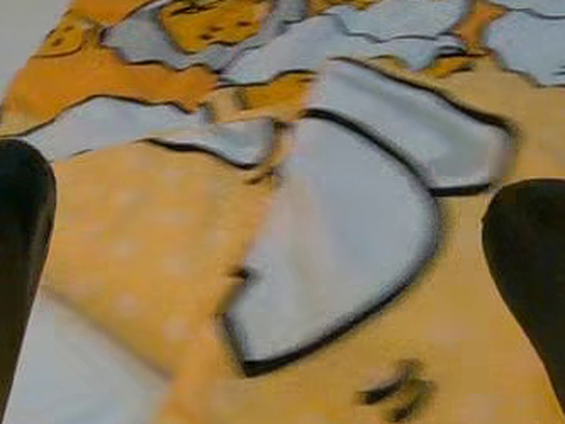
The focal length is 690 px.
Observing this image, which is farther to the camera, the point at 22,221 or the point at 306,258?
the point at 306,258

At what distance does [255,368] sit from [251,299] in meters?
0.028

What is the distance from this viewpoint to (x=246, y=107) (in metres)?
0.427

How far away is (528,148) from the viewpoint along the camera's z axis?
0.921ft

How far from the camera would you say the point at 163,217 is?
0.318 m

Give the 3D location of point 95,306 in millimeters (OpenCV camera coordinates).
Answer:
(-81, 41, 299)

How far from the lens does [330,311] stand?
0.841ft

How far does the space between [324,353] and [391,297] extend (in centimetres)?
3.1

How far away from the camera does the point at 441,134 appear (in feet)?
0.982

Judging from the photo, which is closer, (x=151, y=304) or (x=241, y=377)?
(x=241, y=377)

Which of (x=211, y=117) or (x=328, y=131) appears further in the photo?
(x=211, y=117)

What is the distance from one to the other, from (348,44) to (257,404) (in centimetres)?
34.4

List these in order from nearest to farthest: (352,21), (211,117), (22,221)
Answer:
(22,221) < (211,117) < (352,21)

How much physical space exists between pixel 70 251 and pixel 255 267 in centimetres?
9.6

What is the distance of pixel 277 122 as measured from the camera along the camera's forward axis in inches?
14.30

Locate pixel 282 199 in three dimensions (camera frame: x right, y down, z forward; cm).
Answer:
(-0.1, -0.5, 29.1)

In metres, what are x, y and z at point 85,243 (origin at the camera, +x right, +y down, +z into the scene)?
(-0.091, 0.015, 0.315)

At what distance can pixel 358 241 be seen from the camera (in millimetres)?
271

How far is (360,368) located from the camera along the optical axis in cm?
24.3

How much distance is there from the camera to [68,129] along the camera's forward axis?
17.01 inches

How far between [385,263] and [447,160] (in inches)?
2.25

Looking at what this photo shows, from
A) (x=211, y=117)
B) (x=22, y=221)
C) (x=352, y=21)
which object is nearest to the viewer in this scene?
(x=22, y=221)

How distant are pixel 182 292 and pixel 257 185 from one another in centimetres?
6.9
